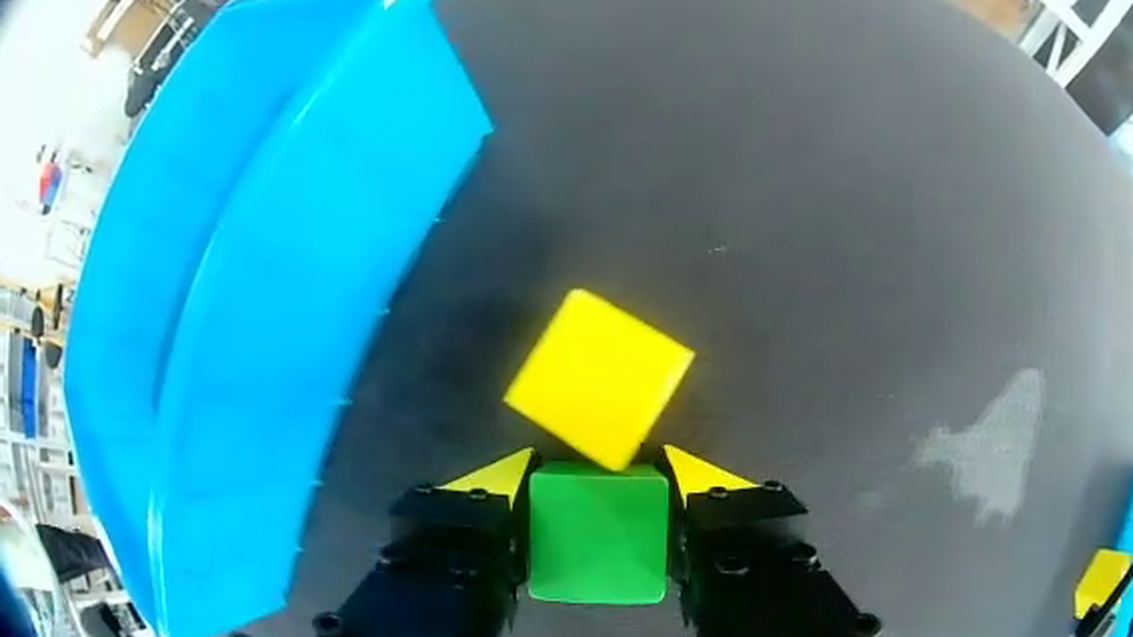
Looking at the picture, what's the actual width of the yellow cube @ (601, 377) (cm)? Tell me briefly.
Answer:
I'd estimate 2.9 centimetres.
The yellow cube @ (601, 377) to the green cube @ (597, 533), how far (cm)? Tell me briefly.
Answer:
Best guess: 3.7 centimetres.
